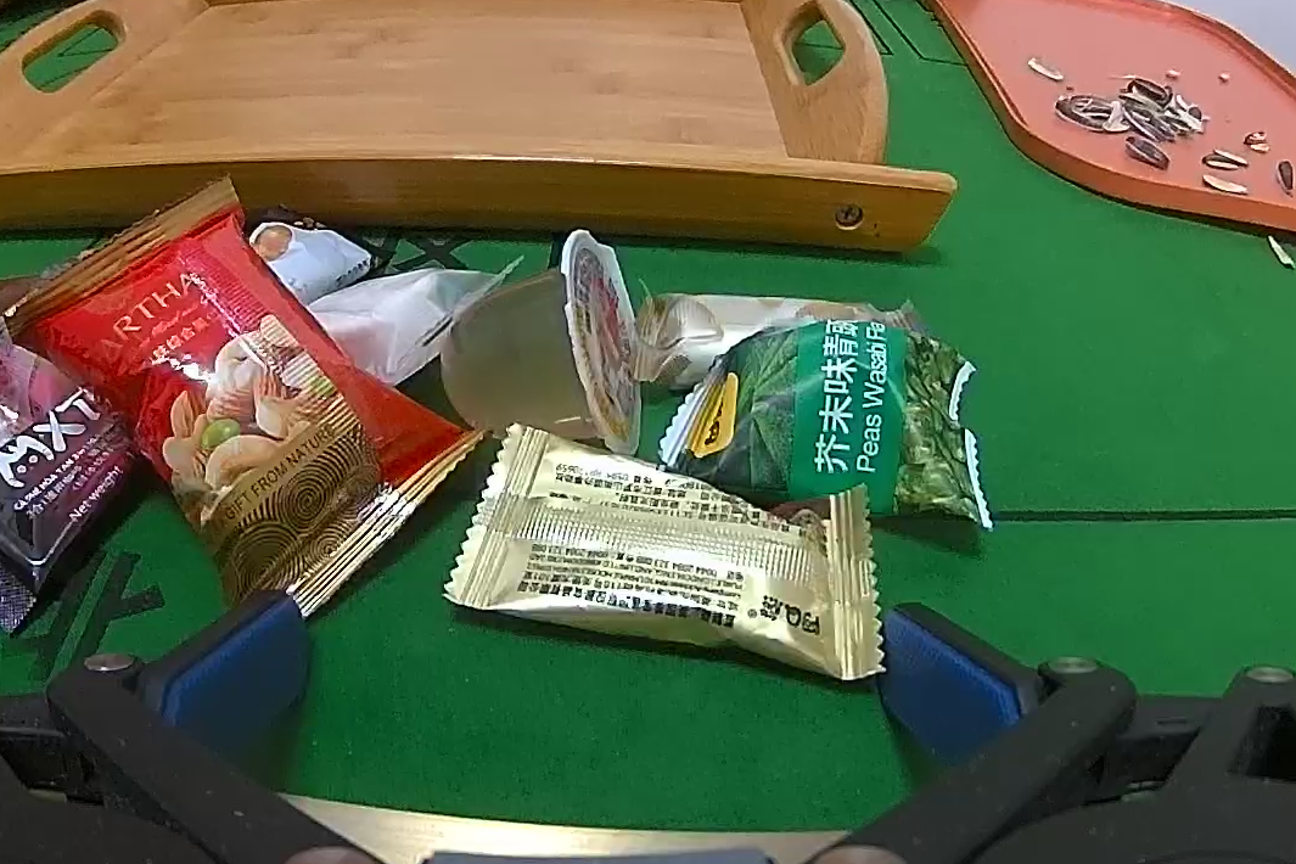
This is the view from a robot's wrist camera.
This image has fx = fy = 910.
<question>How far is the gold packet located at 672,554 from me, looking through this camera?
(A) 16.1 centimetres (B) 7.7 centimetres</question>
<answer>A</answer>
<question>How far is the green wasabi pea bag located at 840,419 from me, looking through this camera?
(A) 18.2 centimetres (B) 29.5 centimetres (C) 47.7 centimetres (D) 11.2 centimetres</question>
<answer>A</answer>
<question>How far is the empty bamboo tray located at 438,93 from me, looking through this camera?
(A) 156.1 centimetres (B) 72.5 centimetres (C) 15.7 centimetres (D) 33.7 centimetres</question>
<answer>D</answer>
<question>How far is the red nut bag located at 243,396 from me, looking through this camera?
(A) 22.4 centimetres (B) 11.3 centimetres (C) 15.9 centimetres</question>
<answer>C</answer>
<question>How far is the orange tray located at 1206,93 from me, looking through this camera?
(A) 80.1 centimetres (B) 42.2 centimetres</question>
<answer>B</answer>
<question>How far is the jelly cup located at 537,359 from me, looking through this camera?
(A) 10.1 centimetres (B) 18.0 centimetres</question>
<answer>B</answer>
